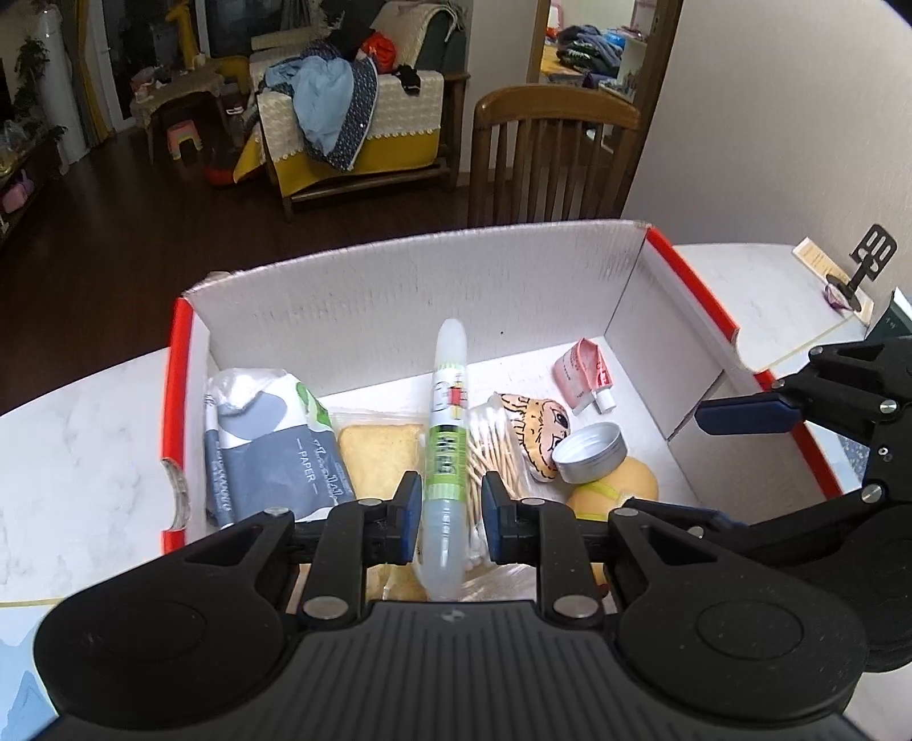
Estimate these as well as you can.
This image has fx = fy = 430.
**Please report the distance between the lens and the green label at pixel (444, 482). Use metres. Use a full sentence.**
From the viewpoint of this photo, the green label at pixel (444, 482) is 0.149 meters away.

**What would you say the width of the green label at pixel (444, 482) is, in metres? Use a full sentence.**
Width-wise, the green label at pixel (444, 482) comes in at 0.014 meters.

